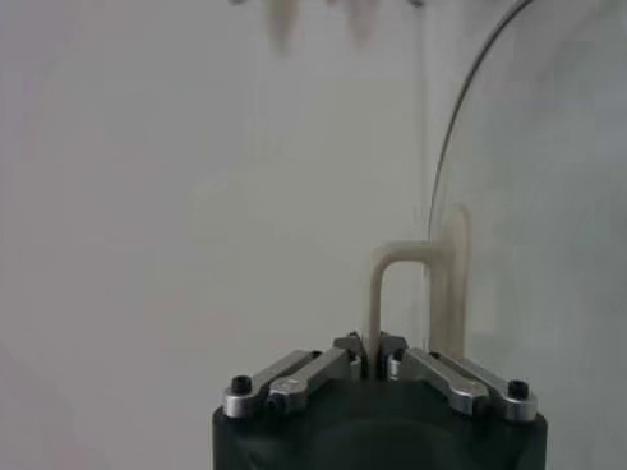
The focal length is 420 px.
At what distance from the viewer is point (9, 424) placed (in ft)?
2.088

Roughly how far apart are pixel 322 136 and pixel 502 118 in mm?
285

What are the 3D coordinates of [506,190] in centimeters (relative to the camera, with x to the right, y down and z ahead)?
(18.2, -4.1, 38.0)

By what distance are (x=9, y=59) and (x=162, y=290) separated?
377 mm

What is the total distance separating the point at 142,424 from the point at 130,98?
468mm

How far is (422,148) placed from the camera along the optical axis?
1.945ft

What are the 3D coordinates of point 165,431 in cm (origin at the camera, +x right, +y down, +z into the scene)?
(-21.7, 28.9, 63.6)

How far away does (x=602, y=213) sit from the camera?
0.830 feet

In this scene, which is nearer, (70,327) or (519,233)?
(519,233)

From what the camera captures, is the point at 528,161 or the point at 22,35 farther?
the point at 22,35

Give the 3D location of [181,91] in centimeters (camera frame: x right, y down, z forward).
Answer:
(-18.1, -19.9, 60.0)

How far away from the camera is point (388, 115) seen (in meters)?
0.593

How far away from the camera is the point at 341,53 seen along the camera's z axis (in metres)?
0.599

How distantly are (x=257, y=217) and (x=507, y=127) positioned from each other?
0.365 m

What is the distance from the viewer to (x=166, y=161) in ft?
2.009

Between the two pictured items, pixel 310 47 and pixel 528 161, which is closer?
pixel 528 161

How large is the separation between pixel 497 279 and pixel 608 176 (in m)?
0.183

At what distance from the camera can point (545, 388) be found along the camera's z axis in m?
0.329

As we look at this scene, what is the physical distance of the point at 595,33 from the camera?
0.249 meters

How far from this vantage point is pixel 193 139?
0.617 meters

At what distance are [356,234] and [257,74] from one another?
0.877 ft
